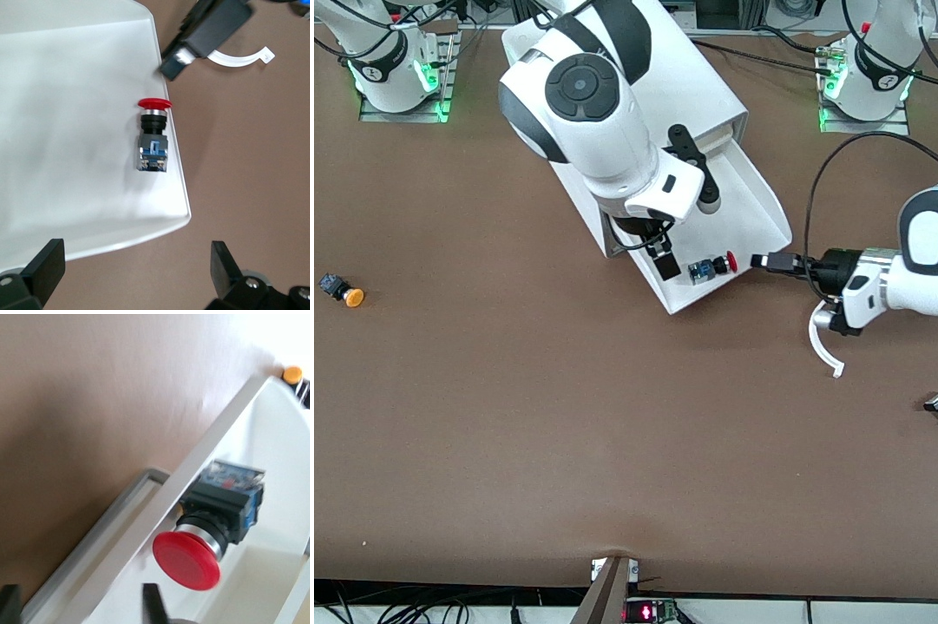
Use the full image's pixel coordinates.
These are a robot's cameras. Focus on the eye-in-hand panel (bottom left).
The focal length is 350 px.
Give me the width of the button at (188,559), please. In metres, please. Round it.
About 0.04 m.

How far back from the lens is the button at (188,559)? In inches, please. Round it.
It's about 8 in away.

